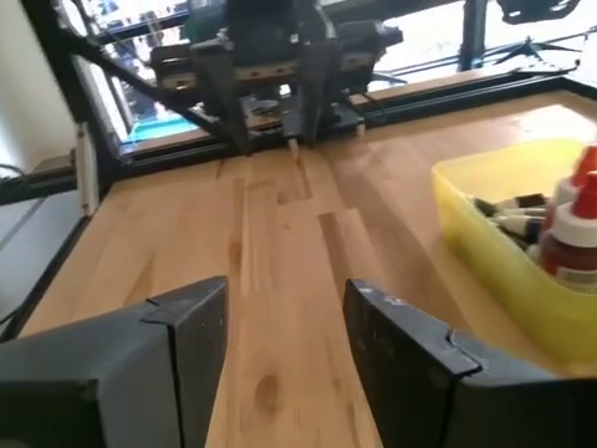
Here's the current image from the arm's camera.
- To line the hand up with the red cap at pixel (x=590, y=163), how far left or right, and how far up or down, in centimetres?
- 18.8 cm to the right, then 0.7 cm up
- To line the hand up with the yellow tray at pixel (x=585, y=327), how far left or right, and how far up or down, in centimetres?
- 18.4 cm to the right, then 8.3 cm down
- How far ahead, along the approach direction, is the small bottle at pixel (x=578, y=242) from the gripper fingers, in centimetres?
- 11.1 cm
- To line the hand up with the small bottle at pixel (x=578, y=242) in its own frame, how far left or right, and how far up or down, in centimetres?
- 17.1 cm to the right, then 3.2 cm down
